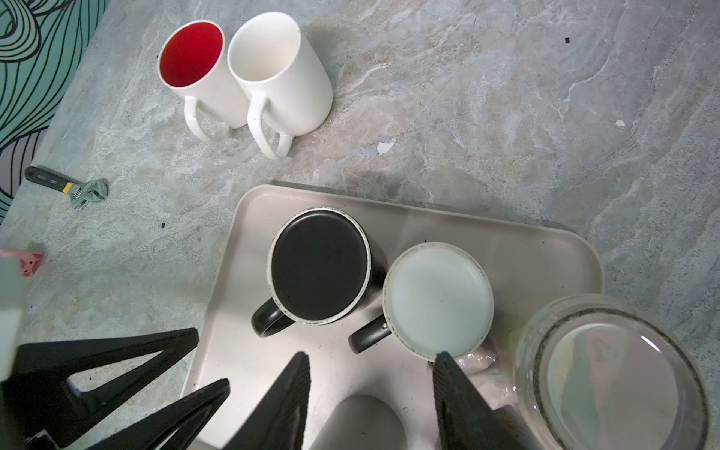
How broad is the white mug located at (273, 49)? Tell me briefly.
roughly 8.3 centimeters

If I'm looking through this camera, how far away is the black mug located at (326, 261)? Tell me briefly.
It's about 18.2 centimeters away.

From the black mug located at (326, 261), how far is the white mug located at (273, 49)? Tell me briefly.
It comes to 25.0 centimeters.

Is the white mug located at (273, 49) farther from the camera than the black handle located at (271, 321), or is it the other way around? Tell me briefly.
The white mug is further away.

